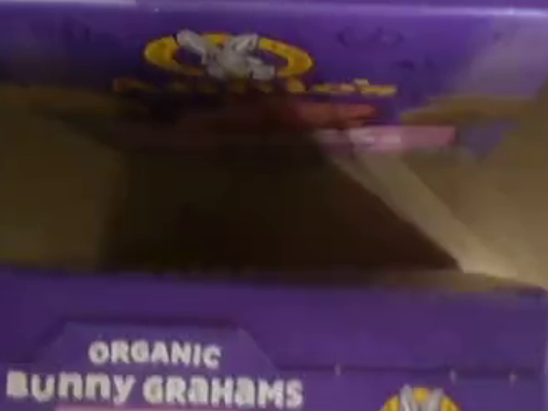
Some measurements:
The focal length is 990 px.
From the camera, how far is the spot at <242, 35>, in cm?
18.8
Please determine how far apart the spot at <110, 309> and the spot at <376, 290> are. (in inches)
1.8
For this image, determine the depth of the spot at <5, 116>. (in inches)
15.6
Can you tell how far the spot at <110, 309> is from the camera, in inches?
6.8
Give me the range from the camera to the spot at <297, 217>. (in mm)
376
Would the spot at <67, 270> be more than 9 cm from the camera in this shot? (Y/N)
Y
